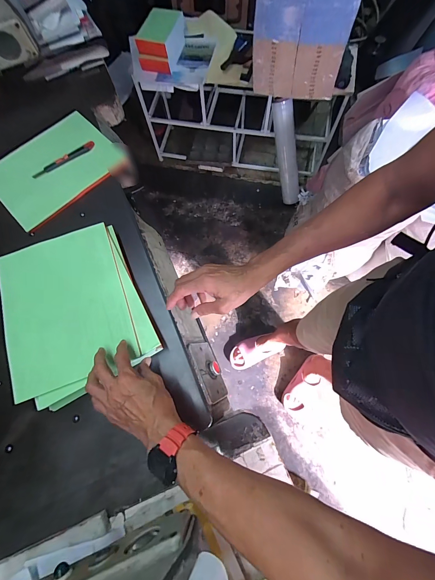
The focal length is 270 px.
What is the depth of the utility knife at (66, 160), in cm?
62.0
